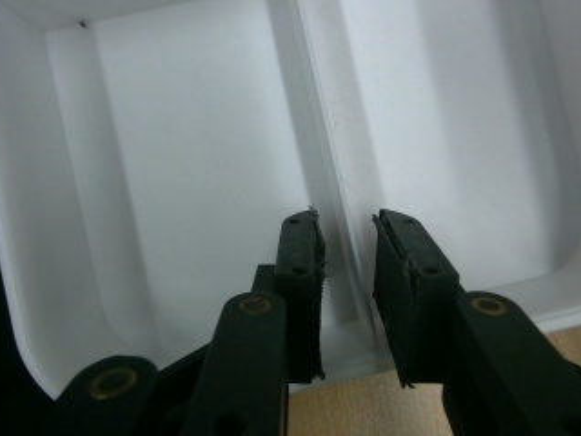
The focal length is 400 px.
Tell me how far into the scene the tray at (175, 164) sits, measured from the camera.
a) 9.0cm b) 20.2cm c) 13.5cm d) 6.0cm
c
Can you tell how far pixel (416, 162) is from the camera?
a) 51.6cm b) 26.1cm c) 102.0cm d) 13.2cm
d
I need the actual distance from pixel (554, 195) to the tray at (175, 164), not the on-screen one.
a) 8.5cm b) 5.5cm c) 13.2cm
c
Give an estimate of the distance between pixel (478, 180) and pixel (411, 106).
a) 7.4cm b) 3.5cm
b
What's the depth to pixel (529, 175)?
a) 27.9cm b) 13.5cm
b
